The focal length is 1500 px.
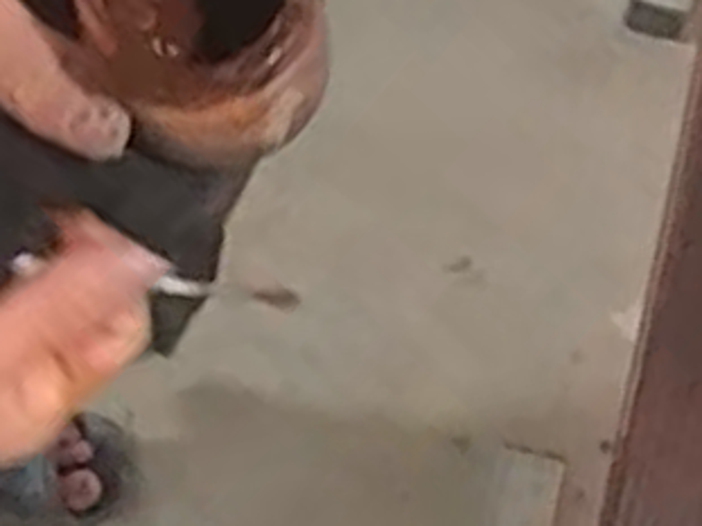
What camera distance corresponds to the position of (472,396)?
125.0 cm

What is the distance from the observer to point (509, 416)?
4.067ft

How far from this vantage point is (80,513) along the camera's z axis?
123.5cm

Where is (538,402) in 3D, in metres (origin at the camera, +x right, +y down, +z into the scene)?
(0.156, 0.116, 1.249)

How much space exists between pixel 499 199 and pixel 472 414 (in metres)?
0.20

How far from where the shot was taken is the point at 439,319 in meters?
1.28

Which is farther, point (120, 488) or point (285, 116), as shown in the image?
point (120, 488)

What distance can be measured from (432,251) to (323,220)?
9.9 centimetres

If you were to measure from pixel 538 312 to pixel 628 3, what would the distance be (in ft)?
0.98

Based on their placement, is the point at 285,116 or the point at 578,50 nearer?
the point at 285,116

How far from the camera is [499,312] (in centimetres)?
128.1

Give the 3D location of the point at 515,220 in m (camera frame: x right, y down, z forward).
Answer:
(0.144, -0.037, 1.312)

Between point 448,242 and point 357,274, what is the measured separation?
0.276 feet

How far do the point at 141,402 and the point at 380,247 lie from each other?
24.6cm

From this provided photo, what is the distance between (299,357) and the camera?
4.144ft

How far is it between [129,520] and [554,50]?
0.56 m

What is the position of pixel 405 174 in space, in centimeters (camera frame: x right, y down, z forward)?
(4.8, -7.8, 133.5)

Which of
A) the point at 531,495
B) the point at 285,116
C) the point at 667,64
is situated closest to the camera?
the point at 285,116

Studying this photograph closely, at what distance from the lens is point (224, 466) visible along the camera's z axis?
1.26 meters

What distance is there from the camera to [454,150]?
1.34 metres

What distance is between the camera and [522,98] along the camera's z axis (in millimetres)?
1351

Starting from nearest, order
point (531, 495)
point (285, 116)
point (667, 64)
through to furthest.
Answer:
point (285, 116) < point (531, 495) < point (667, 64)

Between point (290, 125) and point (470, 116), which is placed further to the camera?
point (470, 116)
